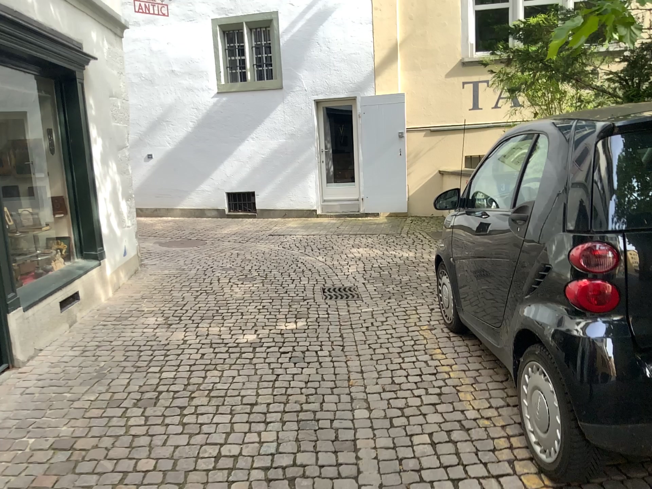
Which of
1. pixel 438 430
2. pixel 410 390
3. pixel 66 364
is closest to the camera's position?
pixel 438 430

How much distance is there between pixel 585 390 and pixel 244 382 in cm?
210

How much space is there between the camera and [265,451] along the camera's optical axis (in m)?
2.66

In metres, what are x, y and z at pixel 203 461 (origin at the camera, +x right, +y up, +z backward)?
(-0.55, -1.03, -2.57)

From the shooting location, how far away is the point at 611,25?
309cm

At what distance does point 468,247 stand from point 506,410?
0.95m

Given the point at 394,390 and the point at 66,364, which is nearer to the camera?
the point at 394,390

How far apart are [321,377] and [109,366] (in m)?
1.45

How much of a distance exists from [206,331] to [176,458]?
1.93 m

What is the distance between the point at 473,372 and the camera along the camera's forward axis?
11.3 ft

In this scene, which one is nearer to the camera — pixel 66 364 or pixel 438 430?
pixel 438 430

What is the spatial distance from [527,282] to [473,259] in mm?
632

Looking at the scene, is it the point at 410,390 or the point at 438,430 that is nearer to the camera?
the point at 438,430

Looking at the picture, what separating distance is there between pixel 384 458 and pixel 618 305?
49.7 inches

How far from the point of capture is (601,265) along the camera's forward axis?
199cm

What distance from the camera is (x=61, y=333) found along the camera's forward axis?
4.29 m

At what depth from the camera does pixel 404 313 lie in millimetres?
4852

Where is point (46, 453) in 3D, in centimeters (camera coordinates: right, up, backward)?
(-134, -102, -263)

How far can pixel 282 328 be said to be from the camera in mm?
4539

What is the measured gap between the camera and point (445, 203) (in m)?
3.57

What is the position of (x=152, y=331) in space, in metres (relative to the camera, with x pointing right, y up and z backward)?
(-1.39, -0.72, -4.48)

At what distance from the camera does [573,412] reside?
2.00m

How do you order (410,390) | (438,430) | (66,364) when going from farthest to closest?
(66,364)
(410,390)
(438,430)
